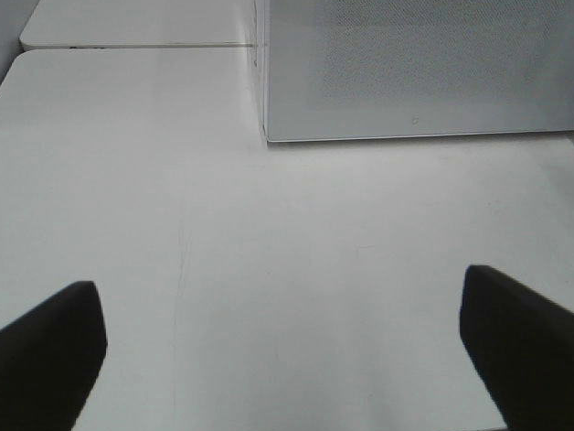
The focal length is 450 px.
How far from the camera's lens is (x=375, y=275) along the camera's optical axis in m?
0.427

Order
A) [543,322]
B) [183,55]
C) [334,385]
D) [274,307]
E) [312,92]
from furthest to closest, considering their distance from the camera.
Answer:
[183,55]
[312,92]
[274,307]
[334,385]
[543,322]

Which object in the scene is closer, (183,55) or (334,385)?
(334,385)

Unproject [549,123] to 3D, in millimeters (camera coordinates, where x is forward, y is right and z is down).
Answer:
(537, 312, -110)

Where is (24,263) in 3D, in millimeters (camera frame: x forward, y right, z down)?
(431, -248, 44)

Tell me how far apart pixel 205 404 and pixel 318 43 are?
328 millimetres

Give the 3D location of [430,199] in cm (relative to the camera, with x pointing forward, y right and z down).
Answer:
(48.9, 15.6, -1.8)

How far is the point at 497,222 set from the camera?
46.9cm

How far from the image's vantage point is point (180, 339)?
384mm

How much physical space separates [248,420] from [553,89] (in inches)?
18.07

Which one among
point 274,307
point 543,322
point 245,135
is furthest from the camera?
point 245,135

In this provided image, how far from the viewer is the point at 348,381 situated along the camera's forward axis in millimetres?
364

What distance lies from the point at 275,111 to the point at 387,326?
248 millimetres

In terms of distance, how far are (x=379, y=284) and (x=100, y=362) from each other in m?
0.329

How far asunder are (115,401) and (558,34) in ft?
1.694

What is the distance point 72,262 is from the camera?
1.415 feet

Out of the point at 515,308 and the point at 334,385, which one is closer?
the point at 515,308

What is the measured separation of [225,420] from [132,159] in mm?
310

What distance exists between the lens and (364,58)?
442mm

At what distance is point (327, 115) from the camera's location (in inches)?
19.56

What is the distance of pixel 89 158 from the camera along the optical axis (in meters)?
0.523

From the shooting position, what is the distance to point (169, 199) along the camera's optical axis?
48.4cm

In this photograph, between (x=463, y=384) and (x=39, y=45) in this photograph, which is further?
(x=39, y=45)
